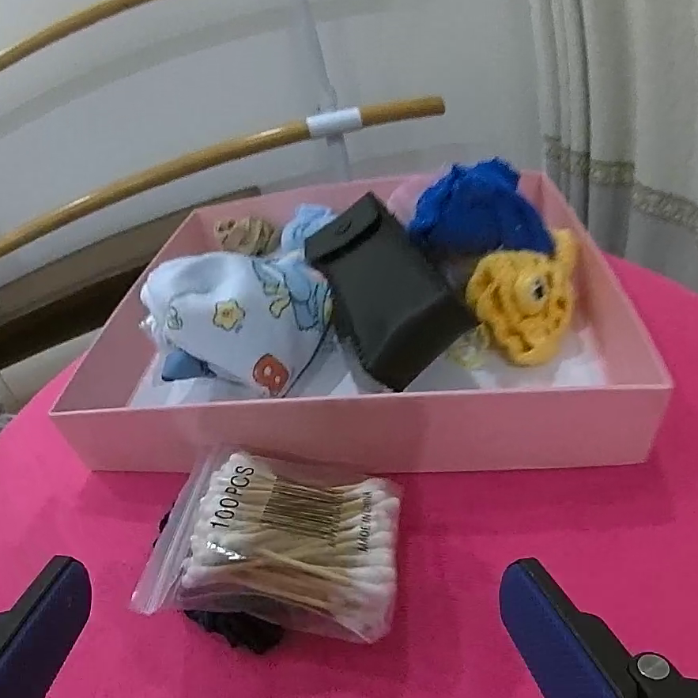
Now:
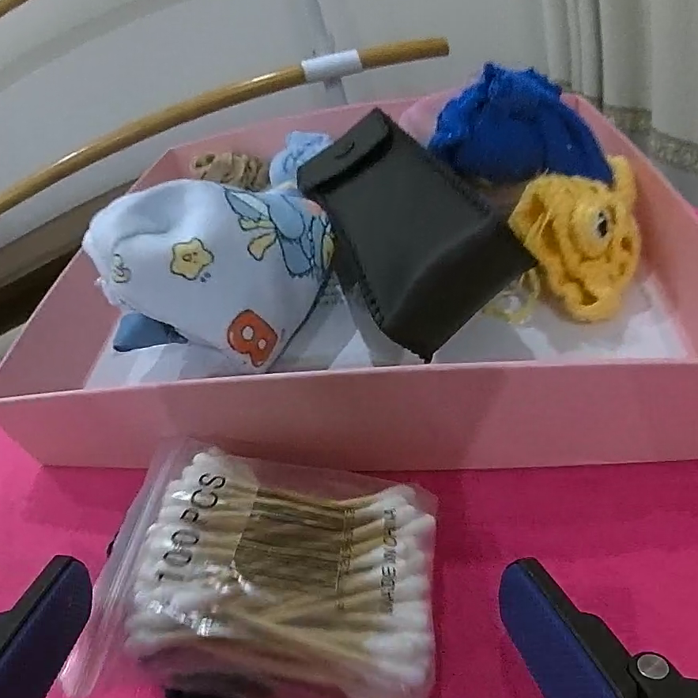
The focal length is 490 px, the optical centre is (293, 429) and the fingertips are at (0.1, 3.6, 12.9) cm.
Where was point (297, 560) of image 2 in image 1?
[307, 518]
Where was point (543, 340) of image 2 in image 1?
[492, 380]
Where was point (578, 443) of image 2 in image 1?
[509, 451]
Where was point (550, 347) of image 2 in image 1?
[496, 384]
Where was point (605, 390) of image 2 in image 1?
[531, 411]
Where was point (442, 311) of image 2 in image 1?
[409, 358]
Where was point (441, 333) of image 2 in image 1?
[409, 373]
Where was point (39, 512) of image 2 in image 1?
[89, 507]
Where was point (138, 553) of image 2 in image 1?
[192, 516]
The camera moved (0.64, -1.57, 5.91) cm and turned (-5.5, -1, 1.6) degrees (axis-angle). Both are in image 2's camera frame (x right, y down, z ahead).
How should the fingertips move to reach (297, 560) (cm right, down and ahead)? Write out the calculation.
In image 1: (307, 518)
Lens distortion: small
With the camera's turn undone = (307, 518) rotated by (5.5, 1, -1.6) degrees = (317, 470)
Disparity in y = 470 − 560 = -90 px
Pixels from centre = 470 − 429 = 41 px
Depth = (focal length × move down − pixels from centre × move ahead) ÷ disparity = (490 × (-1.57) − 41 × 5.91) ÷ (-90) = (-769.3 − 242.31) ÷ (-90) = -1011.61 ÷ (-90) = 11.2 cm
Right of the camera = (x − centre x) × depth ÷ focal length = (297 − 293) × 11.2 ÷ 490 = 0.1 cm
Down from the camera = (y − centre y) × depth ÷ focal length = (560 − 429) × 11.2 ÷ 490 = 3.0 cm
Offset = (right, down, depth) − fingertips = (0.1, 3.0, 11.2) − (0.1, 3.6, 12.9) = (0.0, -0.6, -1.7) cm
Between the fingers? maybe
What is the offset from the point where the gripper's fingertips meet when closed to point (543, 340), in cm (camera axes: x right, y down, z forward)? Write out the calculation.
In image 1: (492, 380)
Lens distortion: too large to triangulate
Depth by eye ≈ 17.0 cm
Right of the camera ≈ 9.7 cm
Down from the camera ≈ -3.5 cm
Offset = (right, down, depth) − fingertips = (9.7, -3.5, 17.0) − (0.1, 3.6, 12.9) = (9.6, -7.1, 4.1) cm
Between the fingers? no
